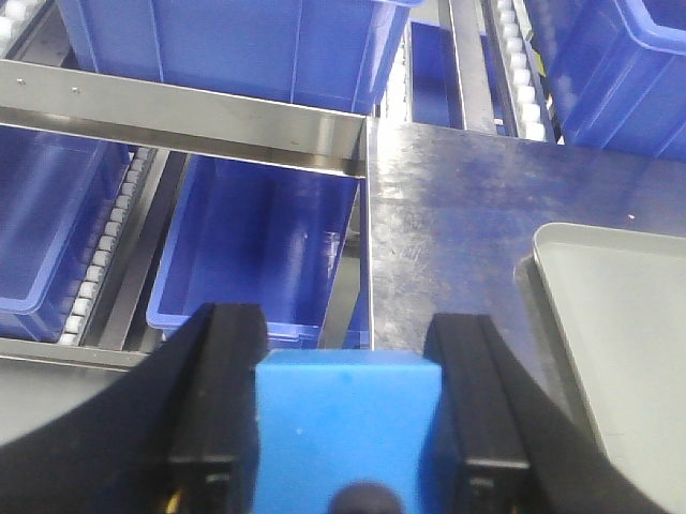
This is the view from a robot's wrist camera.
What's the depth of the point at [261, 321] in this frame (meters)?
0.114
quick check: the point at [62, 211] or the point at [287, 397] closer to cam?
point at [287, 397]
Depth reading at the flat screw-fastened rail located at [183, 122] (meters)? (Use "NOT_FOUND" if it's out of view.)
0.584
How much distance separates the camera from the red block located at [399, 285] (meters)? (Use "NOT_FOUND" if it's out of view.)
NOT_FOUND
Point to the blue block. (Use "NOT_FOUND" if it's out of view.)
[348, 429]
